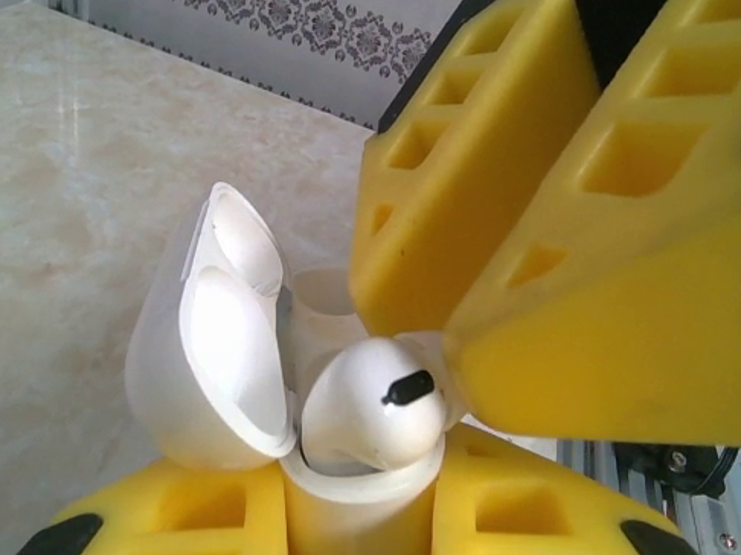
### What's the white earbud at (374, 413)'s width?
about 1.7 cm

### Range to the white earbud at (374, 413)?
about 6.3 cm

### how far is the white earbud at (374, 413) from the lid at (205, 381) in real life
about 1.8 cm

